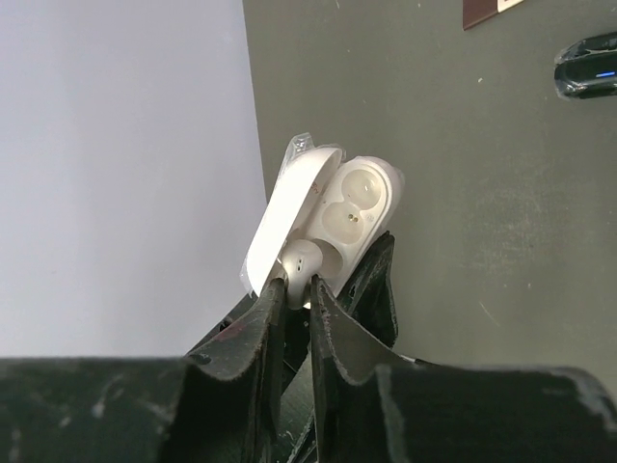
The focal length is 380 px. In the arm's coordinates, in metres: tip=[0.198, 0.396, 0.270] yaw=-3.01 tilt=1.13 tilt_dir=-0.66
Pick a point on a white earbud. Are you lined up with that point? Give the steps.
White earbud: at (301, 256)
Where the gripper would land if lowered vertically: (572, 232)
Offset right in the image ≈ 0.007 m (as if seen from straight overhead; perspective puts the point's pixel left of the landing spot)
Offset up in the image ≈ 0.013 m (as if seen from straight overhead; perspective puts the point's pixel below the landing spot)
Image right, in the arm's axes = (cos(yaw), sin(yaw)) = (cos(-3.01), sin(-3.01)) = (-0.991, -0.131)
Image up, in the arm's axes = (-sin(yaw), cos(yaw)) = (0.131, -0.991)
Move = offset right × image right + offset up × image up = 0.007 × (-0.991, -0.131) + 0.013 × (0.131, -0.991) = (-0.005, -0.014) m
Target = tip + move = (0.198, 0.396) + (-0.005, -0.014) = (0.193, 0.382) m
Length of the move = √((-0.005)² + (-0.014)²) = 0.015 m
Lined up (within 0.02 m)? 0.015 < 0.02, so yes
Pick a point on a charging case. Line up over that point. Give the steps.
Charging case: at (329, 203)
Where the gripper would land if lowered vertically: (572, 232)
Offset right in the image ≈ 0.011 m (as if seen from straight overhead; perspective puts the point's pixel left of the landing spot)
Offset up in the image ≈ 0.033 m
Image right, in the arm's axes = (cos(yaw), sin(yaw)) = (cos(-3.01), sin(-3.01)) = (-0.991, -0.131)
Image up, in the arm's axes = (-sin(yaw), cos(yaw)) = (0.131, -0.991)
Move = offset right × image right + offset up × image up = 0.011 × (-0.991, -0.131) + 0.033 × (0.131, -0.991) = (-0.007, -0.034) m
Target = tip + move = (0.198, 0.396) + (-0.007, -0.034) = (0.191, 0.362) m
Length of the move = √((-0.007)² + (-0.034)²) = 0.035 m
Lined up already (within 0.02 m)? 0.035 ≥ 0.02, so no
